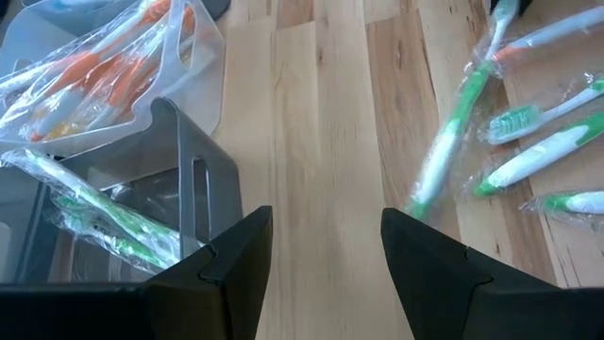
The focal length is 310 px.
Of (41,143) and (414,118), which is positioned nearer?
(414,118)

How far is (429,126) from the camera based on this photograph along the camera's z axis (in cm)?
21.4

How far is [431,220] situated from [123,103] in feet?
0.922

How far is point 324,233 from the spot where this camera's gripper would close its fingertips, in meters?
0.108

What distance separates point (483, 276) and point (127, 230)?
0.233 meters

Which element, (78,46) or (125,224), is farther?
(78,46)

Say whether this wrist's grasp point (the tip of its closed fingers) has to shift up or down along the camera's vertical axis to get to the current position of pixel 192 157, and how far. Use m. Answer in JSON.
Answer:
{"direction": "up", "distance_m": 0.029}

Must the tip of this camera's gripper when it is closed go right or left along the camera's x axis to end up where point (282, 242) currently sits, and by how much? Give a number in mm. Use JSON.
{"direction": "left", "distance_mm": 26}

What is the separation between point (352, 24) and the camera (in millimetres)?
262

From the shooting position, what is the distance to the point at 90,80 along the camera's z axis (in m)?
0.258

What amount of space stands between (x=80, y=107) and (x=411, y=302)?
309mm

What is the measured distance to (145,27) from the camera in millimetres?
248

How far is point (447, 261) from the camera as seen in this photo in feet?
0.223

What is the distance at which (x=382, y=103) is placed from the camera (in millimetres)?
231

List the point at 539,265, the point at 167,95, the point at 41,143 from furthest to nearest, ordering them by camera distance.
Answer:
1. the point at 41,143
2. the point at 167,95
3. the point at 539,265

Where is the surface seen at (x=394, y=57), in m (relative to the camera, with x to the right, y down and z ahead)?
(0.071, -0.090, 0.238)

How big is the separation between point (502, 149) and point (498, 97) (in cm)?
3.7

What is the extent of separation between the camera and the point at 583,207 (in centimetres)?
16.6

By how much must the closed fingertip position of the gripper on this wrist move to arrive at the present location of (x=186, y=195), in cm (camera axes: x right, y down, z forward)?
(-7.7, -0.6, 6.5)

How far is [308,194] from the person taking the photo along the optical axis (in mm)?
228

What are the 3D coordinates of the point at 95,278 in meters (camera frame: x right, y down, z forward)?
(-0.182, 0.092, 0.264)

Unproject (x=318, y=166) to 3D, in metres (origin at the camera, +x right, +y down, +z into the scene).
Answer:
(0.011, -0.005, 0.232)

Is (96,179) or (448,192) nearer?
(448,192)

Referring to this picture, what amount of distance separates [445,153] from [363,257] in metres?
0.086

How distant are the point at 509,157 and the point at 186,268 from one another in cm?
20.2

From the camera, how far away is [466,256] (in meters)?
0.070

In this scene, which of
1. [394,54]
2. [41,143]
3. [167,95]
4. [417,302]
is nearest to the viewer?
[417,302]
